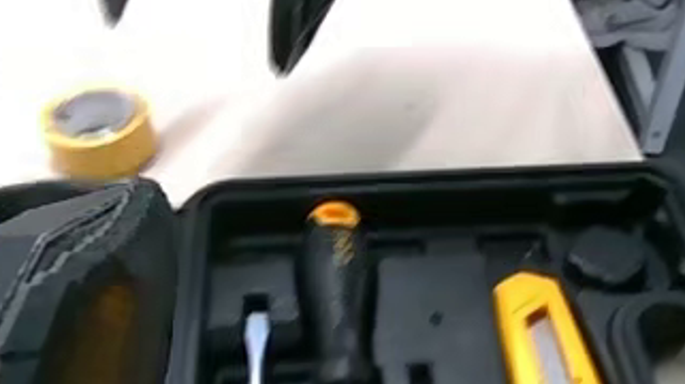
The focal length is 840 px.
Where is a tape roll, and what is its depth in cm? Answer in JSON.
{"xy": [101, 137], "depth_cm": 33.9}
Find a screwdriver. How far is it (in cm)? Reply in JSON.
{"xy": [333, 269], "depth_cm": 28.0}
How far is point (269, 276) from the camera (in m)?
0.28
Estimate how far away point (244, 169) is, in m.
0.37
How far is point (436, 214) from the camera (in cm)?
31.4
